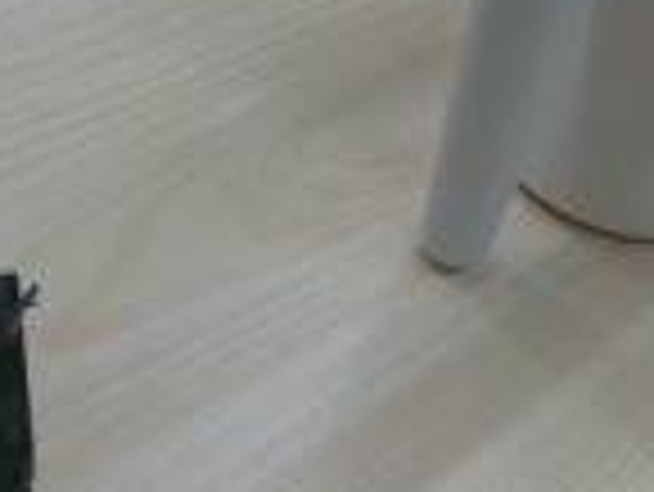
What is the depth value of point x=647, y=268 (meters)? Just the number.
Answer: 0.243
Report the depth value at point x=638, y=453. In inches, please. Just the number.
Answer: 8.0
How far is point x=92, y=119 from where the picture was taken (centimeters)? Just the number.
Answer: 25.4
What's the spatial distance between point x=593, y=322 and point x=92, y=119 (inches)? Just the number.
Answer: 5.3
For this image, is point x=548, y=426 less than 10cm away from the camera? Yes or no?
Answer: no
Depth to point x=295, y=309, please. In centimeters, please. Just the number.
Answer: 21.7
